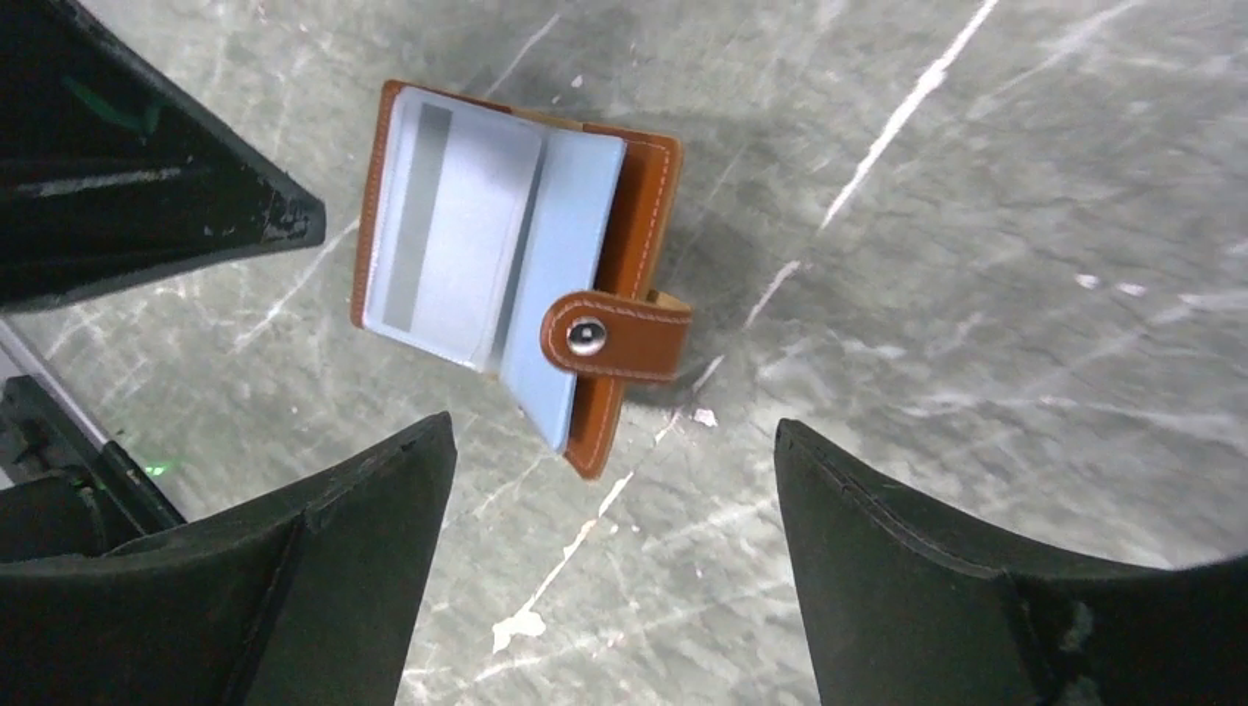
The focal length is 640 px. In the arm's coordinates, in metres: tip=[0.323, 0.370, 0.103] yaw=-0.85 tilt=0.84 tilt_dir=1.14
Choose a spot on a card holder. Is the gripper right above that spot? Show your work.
Card holder: at (608, 331)
Where the gripper would land: (717, 376)
Gap right in the picture ≈ -0.004 m
Gap up in the picture ≈ 0.022 m
Picture right, in the arm's axes = (cos(yaw), sin(yaw)) = (cos(-0.85), sin(-0.85)) = (0.660, -0.751)
Picture up, in the arm's axes = (-sin(yaw), cos(yaw)) = (0.751, 0.660)
Move = gap right * picture right + gap up * picture up = -0.004 * (0.660, -0.751) + 0.022 * (0.751, 0.660) = (0.014, 0.018) m
Target = tip + move = (0.323, 0.370) + (0.014, 0.018) = (0.337, 0.388) m
Length of the move = sqrt(0.014^2 + 0.018^2) = 0.023 m
Lined up (within 0.02 m)? 0.023 >= 0.02, so no
